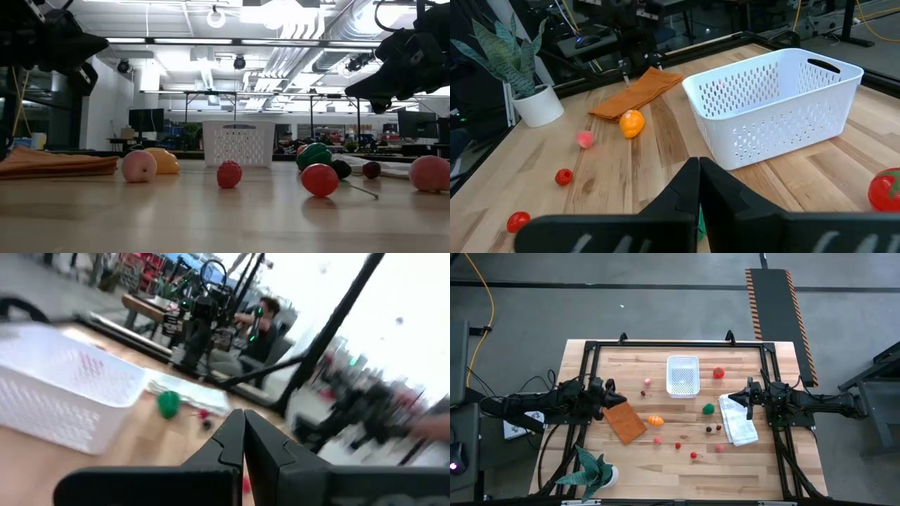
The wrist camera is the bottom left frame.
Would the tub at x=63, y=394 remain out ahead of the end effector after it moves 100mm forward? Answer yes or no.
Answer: yes
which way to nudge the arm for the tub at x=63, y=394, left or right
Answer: Relative to my fingers, the tub at x=63, y=394 is on my left.
